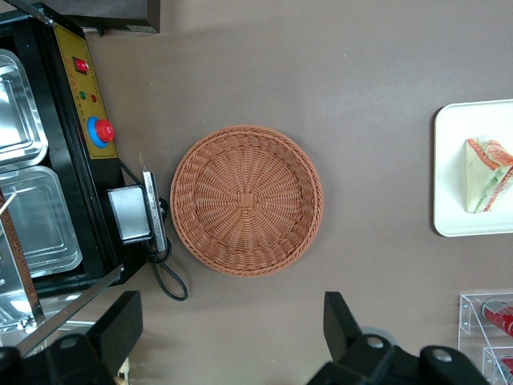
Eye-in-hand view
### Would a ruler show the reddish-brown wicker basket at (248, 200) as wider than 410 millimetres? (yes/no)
no

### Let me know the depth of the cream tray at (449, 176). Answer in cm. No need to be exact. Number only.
62

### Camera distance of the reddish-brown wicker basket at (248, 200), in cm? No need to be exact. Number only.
63

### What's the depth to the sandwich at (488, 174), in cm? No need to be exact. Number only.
55

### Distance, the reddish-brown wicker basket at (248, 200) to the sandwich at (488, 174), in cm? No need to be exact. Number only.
44

